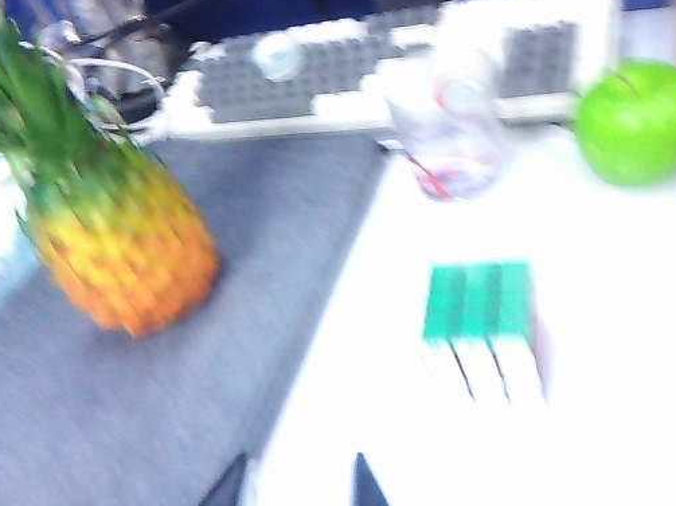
<question>Along whichever side is longest, how long is the cube at (485, 322)? Tell me briefly.</question>
<answer>3.0 inches, roughly.</answer>
<question>To pick up the cube at (485, 322), how wide is it across? Answer in a sentence.</question>
<answer>I'd put it at 2.1 inches.</answer>
